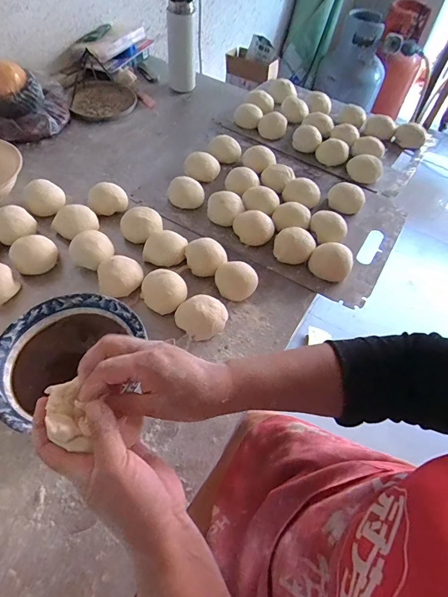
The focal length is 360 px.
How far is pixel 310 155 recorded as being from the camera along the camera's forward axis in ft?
2.582

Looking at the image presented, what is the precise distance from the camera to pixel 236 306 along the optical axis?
535 mm

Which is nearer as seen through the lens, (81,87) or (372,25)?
(81,87)

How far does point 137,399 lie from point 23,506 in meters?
0.199

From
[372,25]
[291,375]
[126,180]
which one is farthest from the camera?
[372,25]

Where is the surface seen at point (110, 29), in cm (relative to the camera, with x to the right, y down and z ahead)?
(-28.3, -67.0, 89.6)

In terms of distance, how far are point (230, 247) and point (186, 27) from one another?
54.4 cm

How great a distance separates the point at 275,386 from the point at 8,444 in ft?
1.028

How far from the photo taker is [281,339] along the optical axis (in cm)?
50.6

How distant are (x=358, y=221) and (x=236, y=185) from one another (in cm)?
23.5

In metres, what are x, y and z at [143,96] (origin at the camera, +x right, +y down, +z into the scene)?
(-0.193, -0.486, 0.865)

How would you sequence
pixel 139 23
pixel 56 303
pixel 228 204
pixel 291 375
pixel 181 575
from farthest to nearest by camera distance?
1. pixel 139 23
2. pixel 228 204
3. pixel 56 303
4. pixel 291 375
5. pixel 181 575

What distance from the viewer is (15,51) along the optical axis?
0.760 m

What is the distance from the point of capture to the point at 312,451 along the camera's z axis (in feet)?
1.789

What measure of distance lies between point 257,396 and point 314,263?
306mm

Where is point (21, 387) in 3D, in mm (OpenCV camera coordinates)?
(-235, 103, 417)

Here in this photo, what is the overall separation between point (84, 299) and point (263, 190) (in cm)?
35.9

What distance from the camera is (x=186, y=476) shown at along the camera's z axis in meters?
0.396

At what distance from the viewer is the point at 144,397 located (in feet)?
0.989

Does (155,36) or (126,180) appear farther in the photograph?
(155,36)

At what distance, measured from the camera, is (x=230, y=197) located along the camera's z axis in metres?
0.621

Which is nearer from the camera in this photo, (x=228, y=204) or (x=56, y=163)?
(x=228, y=204)

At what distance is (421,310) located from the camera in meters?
1.911
